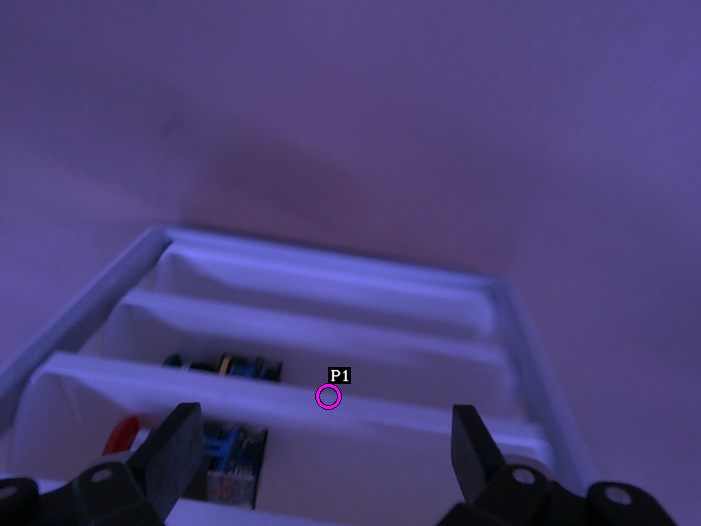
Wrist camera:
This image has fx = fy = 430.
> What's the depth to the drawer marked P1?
21 cm.
